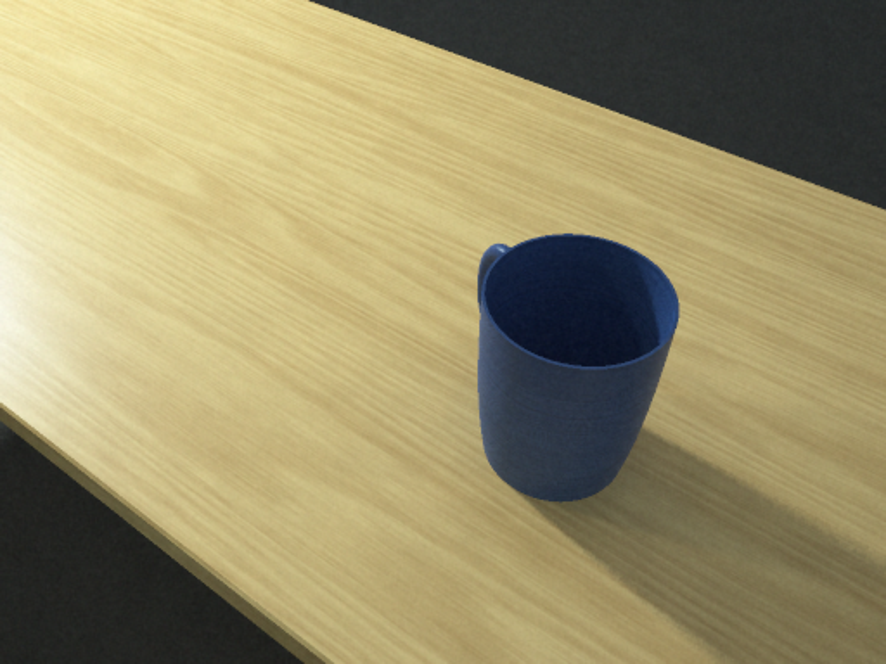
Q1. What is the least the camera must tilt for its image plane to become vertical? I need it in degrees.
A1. 46

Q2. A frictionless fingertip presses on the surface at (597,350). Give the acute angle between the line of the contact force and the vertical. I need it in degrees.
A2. 86

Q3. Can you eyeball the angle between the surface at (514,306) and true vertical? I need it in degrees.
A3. 1

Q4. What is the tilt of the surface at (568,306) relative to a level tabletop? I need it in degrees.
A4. 88

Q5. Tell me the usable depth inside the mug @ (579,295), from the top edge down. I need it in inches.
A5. 4.5

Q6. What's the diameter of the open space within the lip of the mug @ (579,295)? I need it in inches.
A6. 3.7

